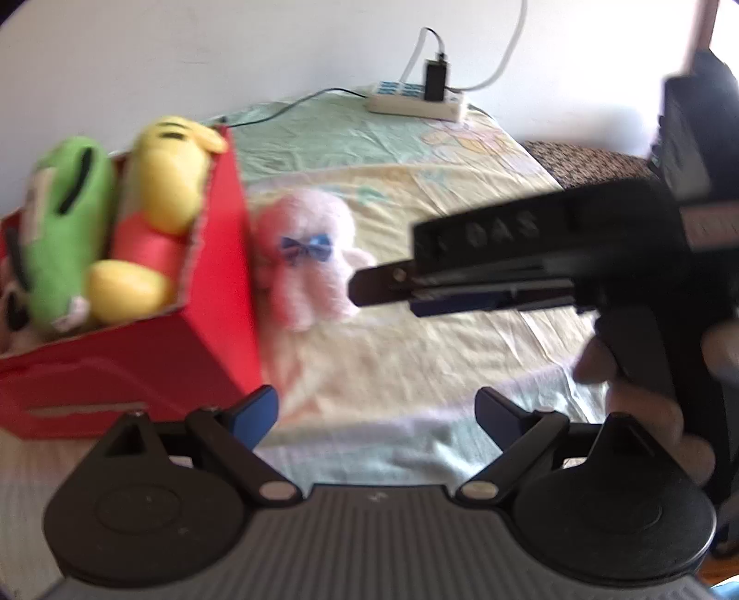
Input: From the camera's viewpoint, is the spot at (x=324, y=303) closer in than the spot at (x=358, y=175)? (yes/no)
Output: Yes
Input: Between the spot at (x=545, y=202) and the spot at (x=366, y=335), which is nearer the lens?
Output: The spot at (x=545, y=202)
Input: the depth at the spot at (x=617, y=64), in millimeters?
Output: 596 millimeters
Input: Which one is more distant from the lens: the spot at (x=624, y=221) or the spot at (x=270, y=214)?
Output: The spot at (x=270, y=214)
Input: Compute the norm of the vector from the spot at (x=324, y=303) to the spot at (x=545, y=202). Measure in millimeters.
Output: 194 millimeters
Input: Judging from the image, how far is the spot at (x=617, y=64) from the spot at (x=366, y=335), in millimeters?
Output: 1010 millimeters
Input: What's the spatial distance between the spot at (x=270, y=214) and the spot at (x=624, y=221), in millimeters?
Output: 247 millimeters
